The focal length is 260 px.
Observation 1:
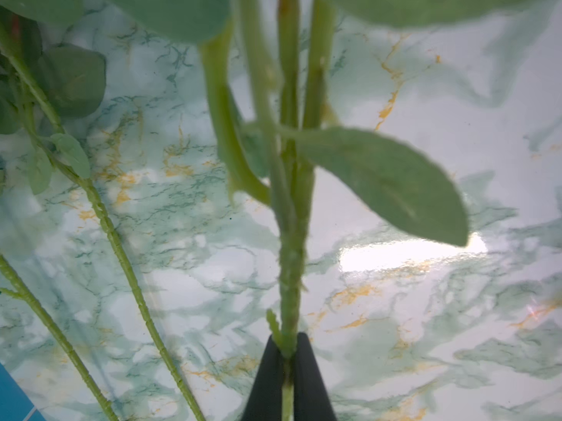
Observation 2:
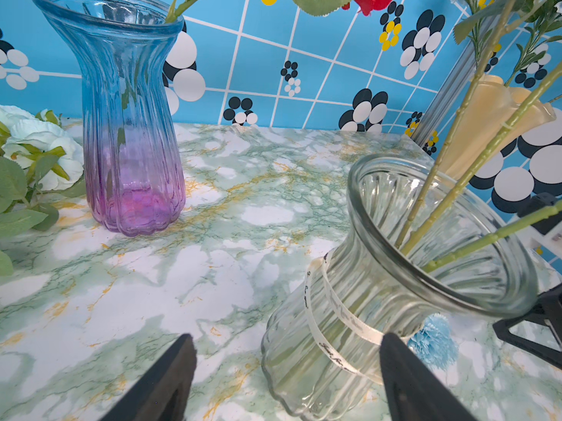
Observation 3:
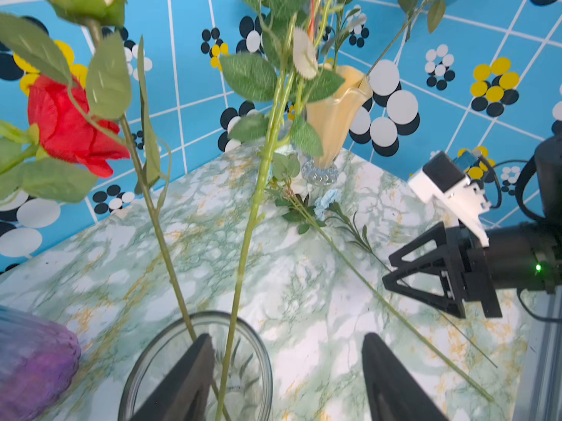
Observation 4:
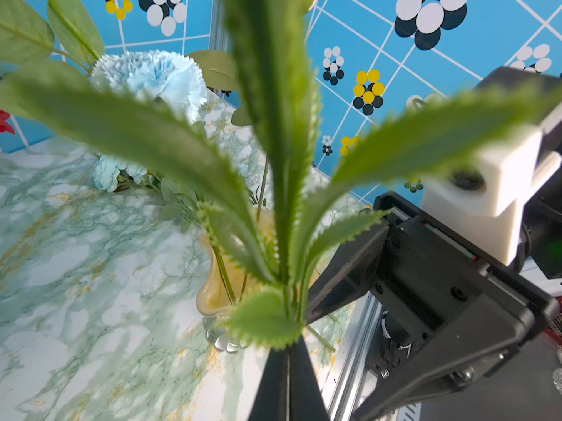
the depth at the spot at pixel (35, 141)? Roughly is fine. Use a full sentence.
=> The camera is separated from the spot at pixel (35, 141) by 522 millimetres.
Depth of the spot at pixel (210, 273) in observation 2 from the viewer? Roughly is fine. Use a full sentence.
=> Seen from the camera, the spot at pixel (210, 273) in observation 2 lies at a depth of 314 millimetres.
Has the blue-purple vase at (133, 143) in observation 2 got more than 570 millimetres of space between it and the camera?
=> No
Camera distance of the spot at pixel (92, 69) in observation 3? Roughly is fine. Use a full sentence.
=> The spot at pixel (92, 69) in observation 3 lies at roughly 141 millimetres from the camera.
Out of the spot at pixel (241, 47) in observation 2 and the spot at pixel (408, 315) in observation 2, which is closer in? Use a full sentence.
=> Weighing the spot at pixel (241, 47) in observation 2 against the spot at pixel (408, 315) in observation 2 for camera distance, the nearer is the spot at pixel (408, 315) in observation 2.
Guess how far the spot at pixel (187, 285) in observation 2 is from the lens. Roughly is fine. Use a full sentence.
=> Judging by eye, the spot at pixel (187, 285) in observation 2 is 298 millimetres from the camera.
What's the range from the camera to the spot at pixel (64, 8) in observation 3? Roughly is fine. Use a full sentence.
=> The spot at pixel (64, 8) in observation 3 sits 140 millimetres from the camera.
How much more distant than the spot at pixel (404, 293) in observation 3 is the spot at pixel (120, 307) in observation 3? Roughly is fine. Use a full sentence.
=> The spot at pixel (120, 307) in observation 3 is more remote from the camera than the spot at pixel (404, 293) in observation 3 by 140 millimetres.
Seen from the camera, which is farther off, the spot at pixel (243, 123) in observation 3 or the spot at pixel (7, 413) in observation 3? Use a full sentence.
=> In terms of distance to the camera, between the spot at pixel (243, 123) in observation 3 and the spot at pixel (7, 413) in observation 3 the larger belongs to the spot at pixel (7, 413) in observation 3.
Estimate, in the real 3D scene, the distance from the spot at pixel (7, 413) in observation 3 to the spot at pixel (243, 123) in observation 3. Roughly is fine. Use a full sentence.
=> From the spot at pixel (7, 413) in observation 3 to the spot at pixel (243, 123) in observation 3 it is 414 millimetres.
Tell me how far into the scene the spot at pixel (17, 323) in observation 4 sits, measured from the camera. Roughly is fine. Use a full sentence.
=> From where the picture was taken, the spot at pixel (17, 323) in observation 4 is about 371 millimetres away.
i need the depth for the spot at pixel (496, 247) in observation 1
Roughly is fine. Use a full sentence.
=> The distance between the lens and the spot at pixel (496, 247) in observation 1 is 145 millimetres.
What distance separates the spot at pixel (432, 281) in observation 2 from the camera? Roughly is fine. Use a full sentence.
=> The spot at pixel (432, 281) in observation 2 lies at roughly 108 millimetres from the camera.
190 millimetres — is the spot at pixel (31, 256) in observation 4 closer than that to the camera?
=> No
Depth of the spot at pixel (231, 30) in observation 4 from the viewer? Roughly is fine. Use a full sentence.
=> The depth of the spot at pixel (231, 30) in observation 4 is 72 millimetres.
